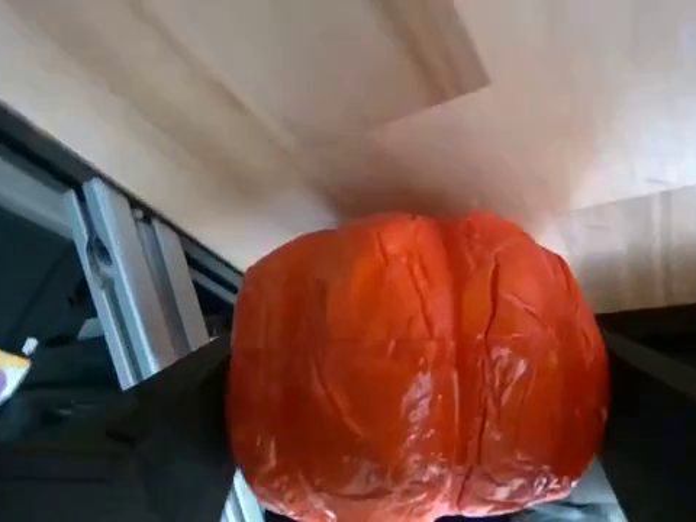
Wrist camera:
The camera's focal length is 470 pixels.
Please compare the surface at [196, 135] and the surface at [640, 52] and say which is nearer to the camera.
surface at [640, 52]
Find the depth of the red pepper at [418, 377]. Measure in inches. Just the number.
2.7
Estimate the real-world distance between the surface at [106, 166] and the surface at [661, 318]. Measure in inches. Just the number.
6.3
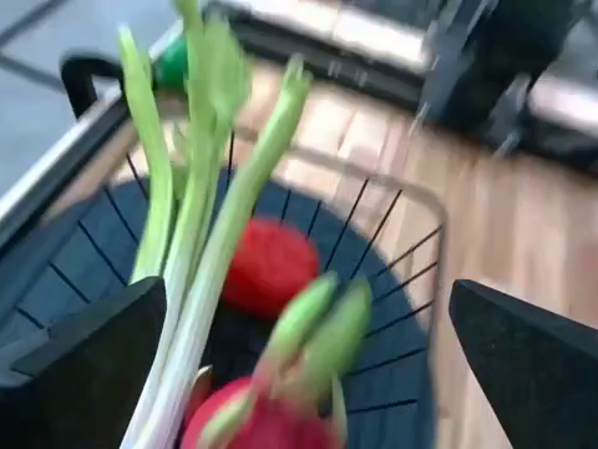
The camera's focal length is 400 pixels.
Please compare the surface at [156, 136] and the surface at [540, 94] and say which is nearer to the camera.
surface at [156, 136]
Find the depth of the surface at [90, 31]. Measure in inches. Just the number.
74.1
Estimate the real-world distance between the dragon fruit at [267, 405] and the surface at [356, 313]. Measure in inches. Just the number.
3.3
